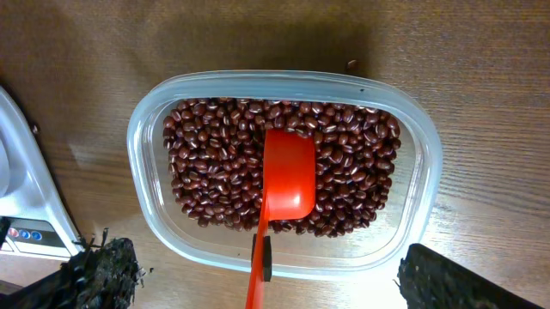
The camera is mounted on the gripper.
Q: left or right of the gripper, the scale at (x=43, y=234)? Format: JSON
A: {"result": "left"}
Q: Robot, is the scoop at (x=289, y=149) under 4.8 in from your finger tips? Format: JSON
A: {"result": true}
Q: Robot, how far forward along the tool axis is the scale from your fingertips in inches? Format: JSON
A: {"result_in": 5.7}
